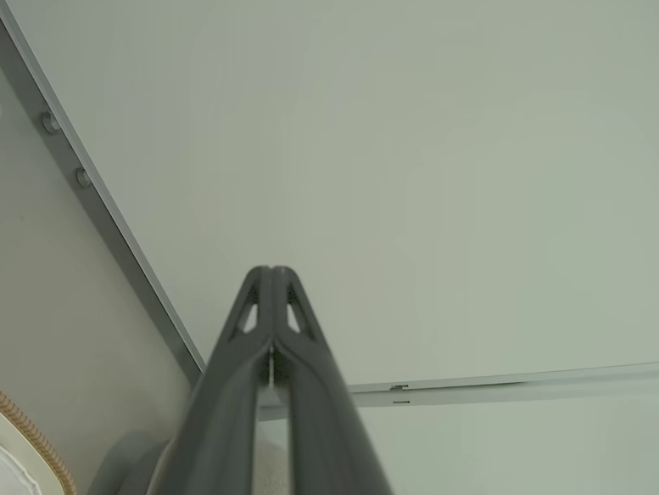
Is pixel <2, 154> less than 31 inches away from where the picture was taken?
Answer: Yes
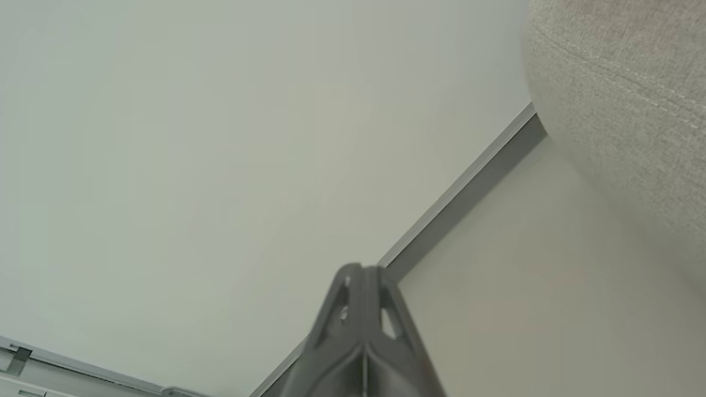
Is pixel <179, 20> less than 30 inches away from where the picture was taken?
Answer: Yes
